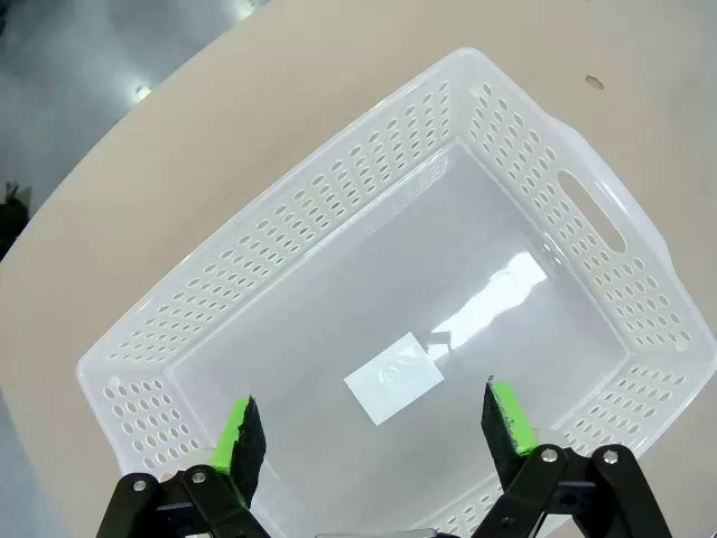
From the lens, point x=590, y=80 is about 9.5 inches away.
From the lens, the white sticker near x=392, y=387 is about 9.4 inches away.
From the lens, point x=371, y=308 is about 9.7 inches away.
